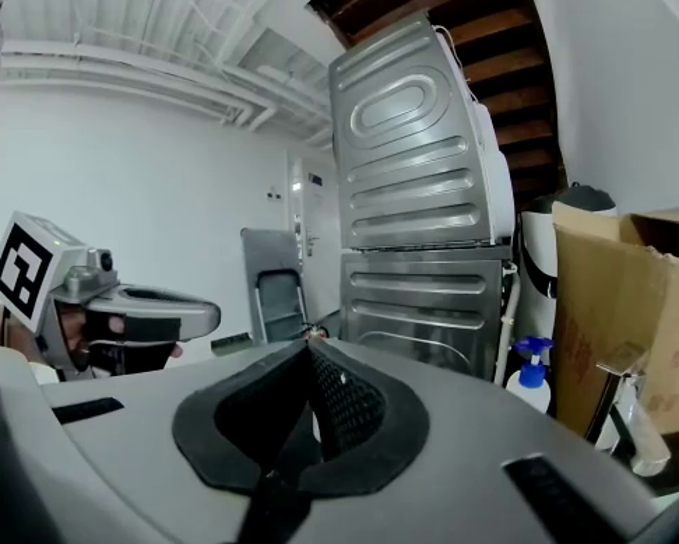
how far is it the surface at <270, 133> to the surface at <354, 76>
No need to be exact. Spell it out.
Seventy-two inches
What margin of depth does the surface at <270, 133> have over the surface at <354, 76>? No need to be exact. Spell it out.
Fifty-four inches
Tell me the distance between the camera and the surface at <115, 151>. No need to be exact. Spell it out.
Thirty-four inches
